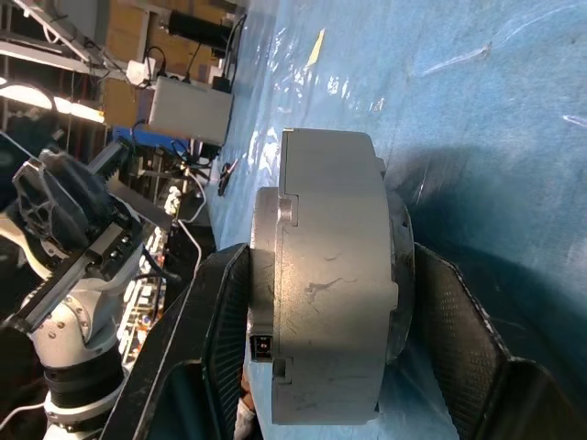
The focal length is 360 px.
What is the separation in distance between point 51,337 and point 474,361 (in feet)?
1.005

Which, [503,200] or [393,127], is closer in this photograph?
[503,200]

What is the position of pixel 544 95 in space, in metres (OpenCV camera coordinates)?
(0.060, -0.030, 0.084)

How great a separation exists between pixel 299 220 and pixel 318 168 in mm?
18

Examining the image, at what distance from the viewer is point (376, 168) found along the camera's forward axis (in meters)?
0.095

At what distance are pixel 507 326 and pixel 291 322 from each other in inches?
1.61

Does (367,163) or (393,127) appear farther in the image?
(393,127)

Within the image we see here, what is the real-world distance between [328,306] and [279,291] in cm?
1.1

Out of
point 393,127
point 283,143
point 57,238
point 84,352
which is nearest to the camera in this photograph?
point 283,143

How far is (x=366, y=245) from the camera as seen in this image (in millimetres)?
80

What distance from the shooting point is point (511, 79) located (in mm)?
94

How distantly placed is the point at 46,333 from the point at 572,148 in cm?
32.8

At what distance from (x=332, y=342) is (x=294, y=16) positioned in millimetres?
367

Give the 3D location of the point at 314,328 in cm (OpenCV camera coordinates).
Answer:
(0.6, 2.3, 7.9)

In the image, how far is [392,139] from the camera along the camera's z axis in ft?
0.479

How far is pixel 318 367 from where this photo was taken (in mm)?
82

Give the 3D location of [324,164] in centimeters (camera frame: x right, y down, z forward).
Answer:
(0.9, -1.5, 9.6)

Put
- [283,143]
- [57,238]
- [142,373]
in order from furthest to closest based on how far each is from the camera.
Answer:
[57,238] > [283,143] > [142,373]

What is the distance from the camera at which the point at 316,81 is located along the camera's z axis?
258 millimetres

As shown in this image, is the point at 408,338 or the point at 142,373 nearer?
the point at 142,373

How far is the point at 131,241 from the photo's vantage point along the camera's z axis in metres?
0.195

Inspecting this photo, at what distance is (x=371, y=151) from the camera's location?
101mm

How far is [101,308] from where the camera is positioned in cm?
28.3
